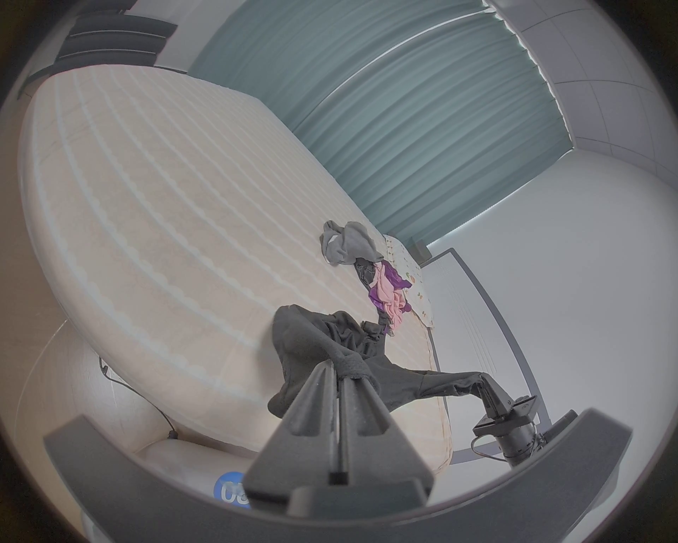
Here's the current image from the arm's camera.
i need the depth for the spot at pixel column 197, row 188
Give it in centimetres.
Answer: The depth is 30.0 centimetres.
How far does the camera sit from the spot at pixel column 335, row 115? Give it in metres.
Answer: Roughly 1.279 metres from the viewpoint.
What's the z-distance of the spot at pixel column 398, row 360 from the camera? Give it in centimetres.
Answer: Around 59.8 centimetres.
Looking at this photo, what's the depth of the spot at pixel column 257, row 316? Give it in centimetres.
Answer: Roughly 29.2 centimetres from the viewpoint.
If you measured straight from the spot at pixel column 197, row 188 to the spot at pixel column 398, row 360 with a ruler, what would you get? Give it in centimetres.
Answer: 76.4 centimetres or so.
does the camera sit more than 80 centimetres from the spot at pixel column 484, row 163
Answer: yes
